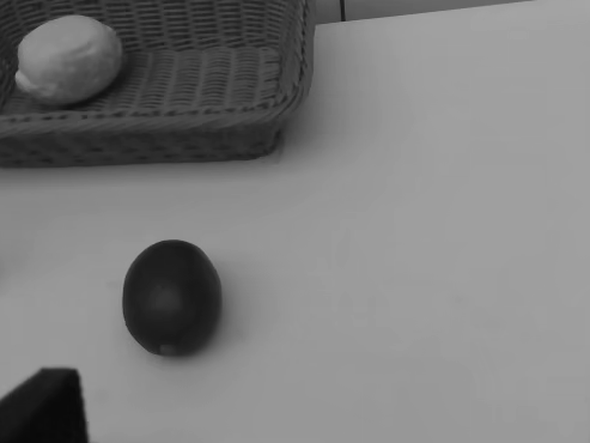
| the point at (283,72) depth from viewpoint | 601 millimetres. |
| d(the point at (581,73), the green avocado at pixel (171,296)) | 379 millimetres. |
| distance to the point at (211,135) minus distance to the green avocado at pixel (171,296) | 108 millimetres. |
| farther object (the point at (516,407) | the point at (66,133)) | The point at (66,133). |
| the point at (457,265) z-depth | 462 millimetres. |
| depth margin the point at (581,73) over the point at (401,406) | 177 millimetres. |
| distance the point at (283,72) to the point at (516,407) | 334 millimetres. |
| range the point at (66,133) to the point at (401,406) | 284 millimetres. |
